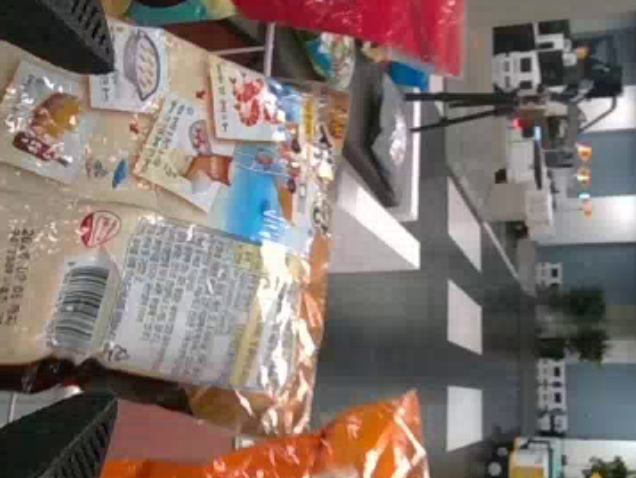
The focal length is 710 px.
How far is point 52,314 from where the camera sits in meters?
0.261

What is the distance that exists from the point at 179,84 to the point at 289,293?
99mm

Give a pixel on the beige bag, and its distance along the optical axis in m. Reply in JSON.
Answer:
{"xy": [75, 234], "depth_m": 0.263}

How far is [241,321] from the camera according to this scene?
0.964 feet

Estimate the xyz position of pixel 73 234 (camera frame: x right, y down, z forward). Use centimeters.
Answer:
(-8.7, -0.2, 26.2)

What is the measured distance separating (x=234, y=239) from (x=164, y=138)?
0.049m

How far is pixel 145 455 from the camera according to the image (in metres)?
0.275

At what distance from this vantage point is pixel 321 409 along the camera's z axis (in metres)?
3.441

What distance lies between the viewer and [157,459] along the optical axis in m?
0.256

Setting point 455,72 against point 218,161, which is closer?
point 218,161

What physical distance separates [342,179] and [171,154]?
4.860ft

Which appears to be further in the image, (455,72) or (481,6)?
(481,6)

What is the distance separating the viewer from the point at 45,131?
26.1 centimetres

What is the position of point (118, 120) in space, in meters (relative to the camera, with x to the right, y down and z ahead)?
(-0.075, -0.045, 0.275)

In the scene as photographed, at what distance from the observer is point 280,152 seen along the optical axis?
311 millimetres

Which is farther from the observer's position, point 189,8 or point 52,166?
point 189,8

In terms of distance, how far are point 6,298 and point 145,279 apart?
48mm

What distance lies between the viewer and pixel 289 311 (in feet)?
1.014
